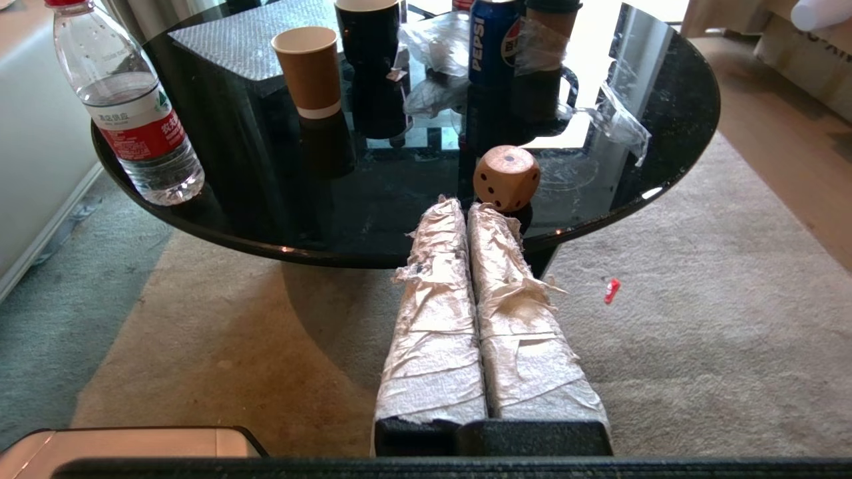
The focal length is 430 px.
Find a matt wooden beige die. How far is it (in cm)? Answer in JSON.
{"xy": [507, 177], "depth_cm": 40.9}
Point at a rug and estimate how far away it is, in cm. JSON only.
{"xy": [249, 344], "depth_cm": 85.1}
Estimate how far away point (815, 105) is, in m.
1.432
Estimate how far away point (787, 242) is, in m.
1.004
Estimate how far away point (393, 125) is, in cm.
56.7
